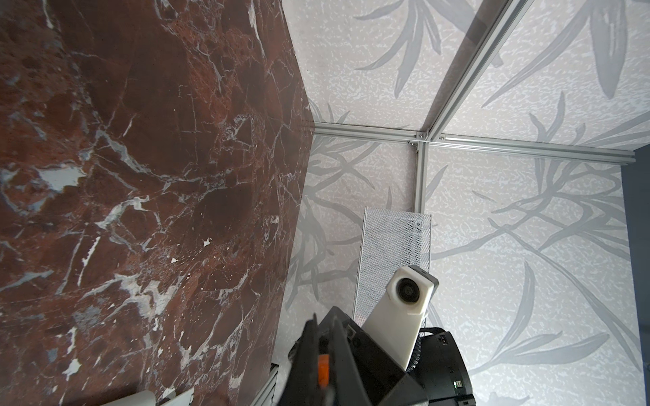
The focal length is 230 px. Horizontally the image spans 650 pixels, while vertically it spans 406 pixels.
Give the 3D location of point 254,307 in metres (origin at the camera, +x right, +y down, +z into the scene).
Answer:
(-0.138, 0.195, 0.454)

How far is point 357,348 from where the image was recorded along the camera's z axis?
0.682ft

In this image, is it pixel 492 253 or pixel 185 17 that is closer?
pixel 185 17

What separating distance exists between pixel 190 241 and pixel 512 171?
2.927 feet

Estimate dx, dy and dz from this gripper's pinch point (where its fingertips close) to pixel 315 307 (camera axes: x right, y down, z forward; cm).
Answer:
(-2.4, 25.3, 61.4)

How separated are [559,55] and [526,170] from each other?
14.40 inches

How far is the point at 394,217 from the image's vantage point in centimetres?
67.0

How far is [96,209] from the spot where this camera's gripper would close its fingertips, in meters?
0.177

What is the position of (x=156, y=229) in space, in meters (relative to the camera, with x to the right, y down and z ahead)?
(-0.154, 0.024, 0.210)

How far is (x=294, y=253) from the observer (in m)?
0.750

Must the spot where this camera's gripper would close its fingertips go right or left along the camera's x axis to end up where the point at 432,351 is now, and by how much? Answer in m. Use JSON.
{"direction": "right", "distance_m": 0.123}

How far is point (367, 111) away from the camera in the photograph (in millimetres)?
713

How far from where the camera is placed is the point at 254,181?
38.6 cm

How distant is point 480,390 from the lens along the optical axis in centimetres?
61.2

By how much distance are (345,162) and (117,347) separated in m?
0.700

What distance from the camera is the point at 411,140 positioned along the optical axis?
2.483 feet

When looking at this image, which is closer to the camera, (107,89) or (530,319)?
(107,89)

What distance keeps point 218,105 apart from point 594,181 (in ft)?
3.381

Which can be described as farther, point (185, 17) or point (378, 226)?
point (378, 226)

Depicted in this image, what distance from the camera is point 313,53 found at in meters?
0.543

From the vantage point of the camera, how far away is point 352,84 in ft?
2.021

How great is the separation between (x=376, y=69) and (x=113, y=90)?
53.4 cm

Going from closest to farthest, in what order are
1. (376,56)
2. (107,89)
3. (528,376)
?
(107,89), (376,56), (528,376)

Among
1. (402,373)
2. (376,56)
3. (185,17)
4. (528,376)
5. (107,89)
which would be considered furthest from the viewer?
(528,376)

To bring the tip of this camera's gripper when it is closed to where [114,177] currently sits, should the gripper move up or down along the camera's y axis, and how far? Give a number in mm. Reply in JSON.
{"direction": "up", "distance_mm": 68}

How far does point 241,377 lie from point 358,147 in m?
0.675

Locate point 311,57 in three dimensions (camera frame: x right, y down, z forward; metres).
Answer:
(-0.028, -0.328, 0.553)
